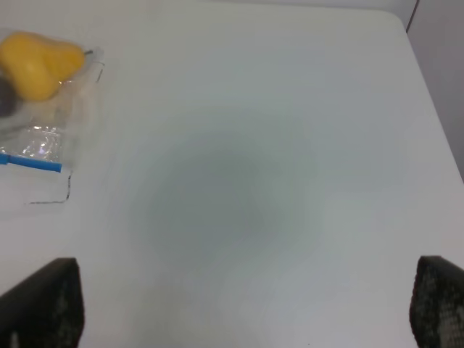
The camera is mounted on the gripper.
The fingertips would draw even with the yellow fruit at 36,61 after a forward move of 0.395 meters.
Measured sideways from the fingers, the position of the yellow fruit at 36,61 is 0.202 meters to the left.
